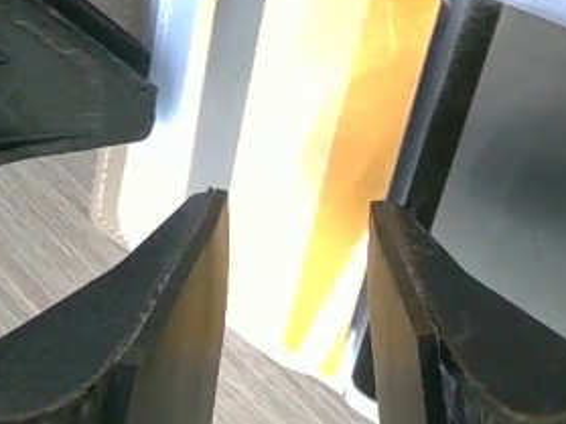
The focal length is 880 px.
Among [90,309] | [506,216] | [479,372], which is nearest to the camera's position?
[479,372]

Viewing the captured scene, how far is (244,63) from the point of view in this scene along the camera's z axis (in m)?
0.178

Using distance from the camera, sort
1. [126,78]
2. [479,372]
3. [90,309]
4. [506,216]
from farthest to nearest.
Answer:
1. [126,78]
2. [506,216]
3. [90,309]
4. [479,372]

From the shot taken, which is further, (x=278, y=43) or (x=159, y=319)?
(x=278, y=43)

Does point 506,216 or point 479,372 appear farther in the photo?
point 506,216

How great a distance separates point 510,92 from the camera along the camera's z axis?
0.490ft

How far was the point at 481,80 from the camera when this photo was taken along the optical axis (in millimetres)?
152

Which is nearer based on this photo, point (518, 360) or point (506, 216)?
point (518, 360)

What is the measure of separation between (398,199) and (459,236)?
0.013m

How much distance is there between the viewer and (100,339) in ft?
0.286

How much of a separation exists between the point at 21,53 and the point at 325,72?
59mm

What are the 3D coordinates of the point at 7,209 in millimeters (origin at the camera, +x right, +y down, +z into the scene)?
(-82, -1, 263)

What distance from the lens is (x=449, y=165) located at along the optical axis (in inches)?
6.32

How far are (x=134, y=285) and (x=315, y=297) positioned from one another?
84 millimetres

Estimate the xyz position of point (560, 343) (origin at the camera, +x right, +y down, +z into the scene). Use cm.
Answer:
(2.7, 1.3, 8.6)

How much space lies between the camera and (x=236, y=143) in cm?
18.3

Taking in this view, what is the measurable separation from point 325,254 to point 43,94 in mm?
65

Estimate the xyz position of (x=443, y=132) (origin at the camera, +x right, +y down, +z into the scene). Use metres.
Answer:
(0.029, -0.015, 0.159)

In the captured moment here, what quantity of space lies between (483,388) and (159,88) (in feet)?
0.456

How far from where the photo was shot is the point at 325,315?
0.605ft

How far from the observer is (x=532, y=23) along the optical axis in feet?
0.474

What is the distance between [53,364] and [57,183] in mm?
171

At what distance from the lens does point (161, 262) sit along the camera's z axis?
4.39 inches
